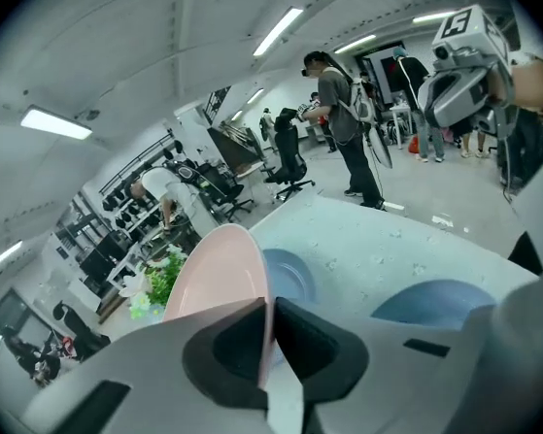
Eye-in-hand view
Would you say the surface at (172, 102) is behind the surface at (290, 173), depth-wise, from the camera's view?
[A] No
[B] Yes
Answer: B
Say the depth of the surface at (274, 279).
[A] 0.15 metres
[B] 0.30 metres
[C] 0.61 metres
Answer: B
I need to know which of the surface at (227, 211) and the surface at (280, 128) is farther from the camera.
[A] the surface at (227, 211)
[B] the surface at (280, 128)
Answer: A
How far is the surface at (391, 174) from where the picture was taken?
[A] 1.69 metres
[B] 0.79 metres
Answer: A
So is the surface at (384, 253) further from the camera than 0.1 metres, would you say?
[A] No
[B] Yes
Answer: B
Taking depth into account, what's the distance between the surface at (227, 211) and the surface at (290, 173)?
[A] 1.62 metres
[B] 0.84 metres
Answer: A
